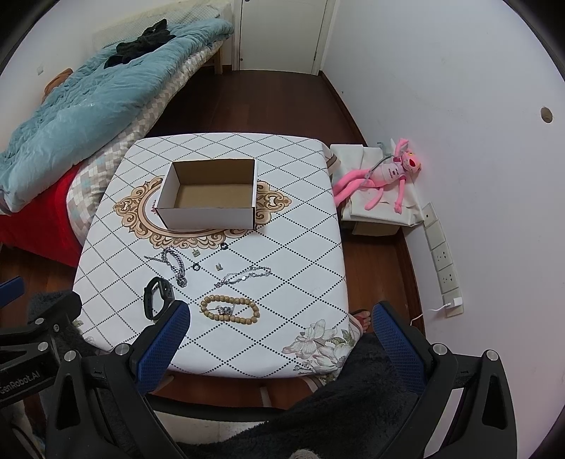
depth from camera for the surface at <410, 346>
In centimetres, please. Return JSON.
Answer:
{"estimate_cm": 7}
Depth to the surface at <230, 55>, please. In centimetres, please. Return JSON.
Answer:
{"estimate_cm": 158}
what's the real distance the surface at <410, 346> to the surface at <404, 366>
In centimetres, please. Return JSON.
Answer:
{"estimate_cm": 1}
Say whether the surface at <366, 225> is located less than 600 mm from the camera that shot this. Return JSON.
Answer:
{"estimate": false}
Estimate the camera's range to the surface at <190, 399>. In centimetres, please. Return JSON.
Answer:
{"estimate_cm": 56}
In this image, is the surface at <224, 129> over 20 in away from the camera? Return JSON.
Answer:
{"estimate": true}
